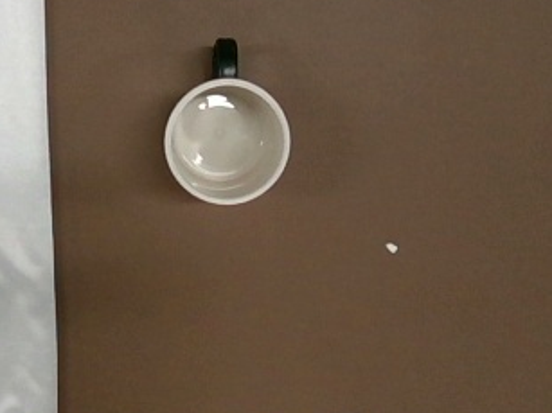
Depth of the white mug at (227, 140) from the viewer? Round it.
Answer: roughly 61 centimetres
Depth of the spot at (516, 6) from the viewer? Round it.
Answer: roughly 63 centimetres
Depth of the spot at (87, 369) from the viewer? Round it.
Answer: roughly 63 centimetres
Depth of the spot at (198, 155) from the viewer? Round it.
Answer: roughly 61 centimetres
Depth of the spot at (250, 401) from the viewer? Round it.
Answer: roughly 66 centimetres
Depth of the spot at (232, 412) from the viewer? Round it.
Answer: roughly 66 centimetres
How much is the distance from the white mug at (227, 140) to the spot at (232, 412)? Round it.
Answer: roughly 25 centimetres
What's the distance from my viewpoint to the spot at (403, 333)? Round it.
Answer: roughly 67 centimetres
